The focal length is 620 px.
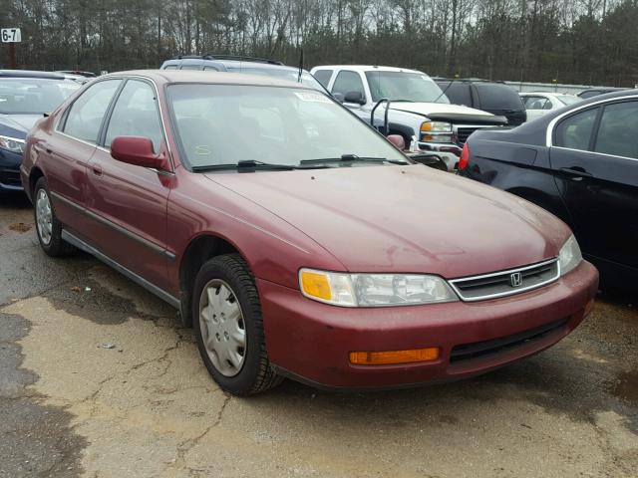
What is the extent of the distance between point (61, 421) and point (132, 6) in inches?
1708

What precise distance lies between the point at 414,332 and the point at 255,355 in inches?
29.6

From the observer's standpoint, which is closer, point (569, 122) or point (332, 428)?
point (332, 428)

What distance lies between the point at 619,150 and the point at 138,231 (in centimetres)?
319

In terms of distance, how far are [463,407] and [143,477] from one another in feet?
4.92

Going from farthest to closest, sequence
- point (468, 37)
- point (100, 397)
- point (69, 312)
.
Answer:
point (468, 37) > point (69, 312) > point (100, 397)

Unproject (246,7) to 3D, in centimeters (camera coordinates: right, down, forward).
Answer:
(-507, -1627, 4372)

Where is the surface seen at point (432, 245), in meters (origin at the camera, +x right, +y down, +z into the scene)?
(0.49, 0.03, 2.67)

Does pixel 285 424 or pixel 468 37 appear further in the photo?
pixel 468 37

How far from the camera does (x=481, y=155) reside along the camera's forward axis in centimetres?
507

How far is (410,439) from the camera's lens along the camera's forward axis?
8.92ft

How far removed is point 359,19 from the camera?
1775 inches

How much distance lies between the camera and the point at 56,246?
16.7ft

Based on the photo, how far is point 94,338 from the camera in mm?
3715

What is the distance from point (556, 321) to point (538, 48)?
138ft

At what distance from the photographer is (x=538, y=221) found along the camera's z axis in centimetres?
324

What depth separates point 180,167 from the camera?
3.38m

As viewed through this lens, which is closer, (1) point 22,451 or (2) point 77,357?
(1) point 22,451

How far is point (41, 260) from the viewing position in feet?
17.2

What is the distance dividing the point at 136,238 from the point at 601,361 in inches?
110

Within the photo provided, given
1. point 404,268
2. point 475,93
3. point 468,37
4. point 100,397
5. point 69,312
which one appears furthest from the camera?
point 468,37

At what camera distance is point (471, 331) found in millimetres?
2523

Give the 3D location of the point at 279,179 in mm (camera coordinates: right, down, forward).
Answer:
(-209, -314, 3299)
